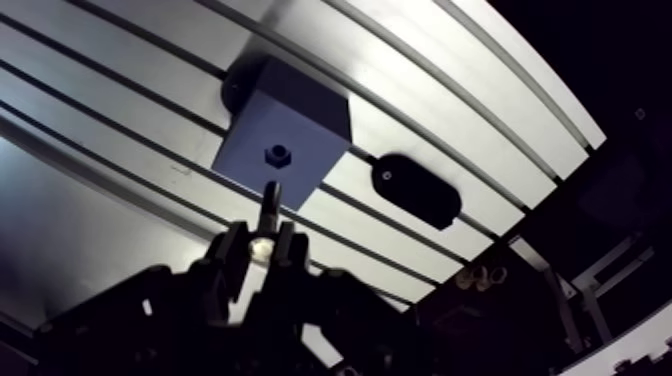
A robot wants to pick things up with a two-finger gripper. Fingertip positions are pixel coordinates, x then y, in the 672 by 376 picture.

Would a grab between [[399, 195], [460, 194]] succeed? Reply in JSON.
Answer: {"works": false, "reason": "too_narrow"}

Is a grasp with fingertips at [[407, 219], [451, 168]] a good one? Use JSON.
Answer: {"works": true}

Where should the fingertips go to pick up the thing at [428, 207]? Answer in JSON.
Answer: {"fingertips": [[391, 210], [460, 178]]}

